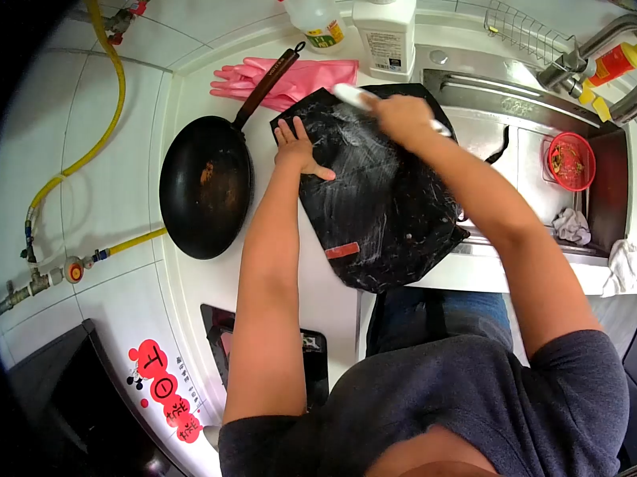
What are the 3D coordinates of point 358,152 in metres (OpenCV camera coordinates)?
(0.074, -0.167, 0.448)

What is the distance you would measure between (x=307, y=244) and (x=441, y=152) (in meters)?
0.324

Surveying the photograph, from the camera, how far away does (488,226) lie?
0.243m

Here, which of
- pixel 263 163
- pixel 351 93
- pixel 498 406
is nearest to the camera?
pixel 498 406

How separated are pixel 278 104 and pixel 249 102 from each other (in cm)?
7.3

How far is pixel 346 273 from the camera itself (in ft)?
1.600

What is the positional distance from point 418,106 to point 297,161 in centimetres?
21.5

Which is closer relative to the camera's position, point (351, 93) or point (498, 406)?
point (498, 406)

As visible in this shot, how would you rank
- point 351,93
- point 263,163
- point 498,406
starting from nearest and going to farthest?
point 498,406 < point 351,93 < point 263,163

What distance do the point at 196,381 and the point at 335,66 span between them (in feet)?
3.550

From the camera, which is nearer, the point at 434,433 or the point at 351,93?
the point at 434,433

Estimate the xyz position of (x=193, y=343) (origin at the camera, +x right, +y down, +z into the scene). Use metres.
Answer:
(-0.470, 0.367, 0.742)

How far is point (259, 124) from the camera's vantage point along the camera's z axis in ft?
1.706

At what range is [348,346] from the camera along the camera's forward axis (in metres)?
0.536

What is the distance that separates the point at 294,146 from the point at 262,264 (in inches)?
10.09

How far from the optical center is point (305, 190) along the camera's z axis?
495mm

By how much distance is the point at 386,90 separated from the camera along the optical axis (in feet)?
1.271

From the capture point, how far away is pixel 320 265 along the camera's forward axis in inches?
20.13

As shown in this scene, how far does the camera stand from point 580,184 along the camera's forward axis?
390 mm

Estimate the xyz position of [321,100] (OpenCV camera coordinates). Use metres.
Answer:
(-0.004, -0.288, 0.449)

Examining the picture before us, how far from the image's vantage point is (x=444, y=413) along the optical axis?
0.146 m

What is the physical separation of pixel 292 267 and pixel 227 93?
0.480m
